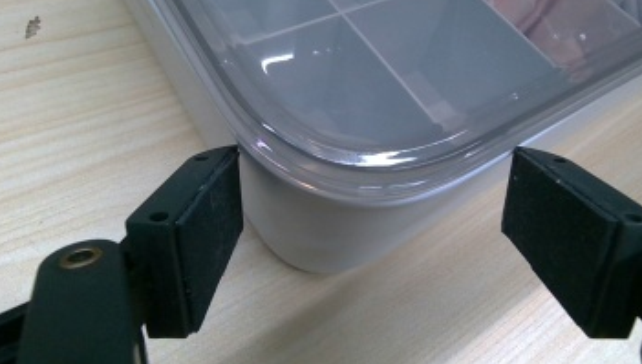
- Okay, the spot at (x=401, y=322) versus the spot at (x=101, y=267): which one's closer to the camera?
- the spot at (x=101, y=267)
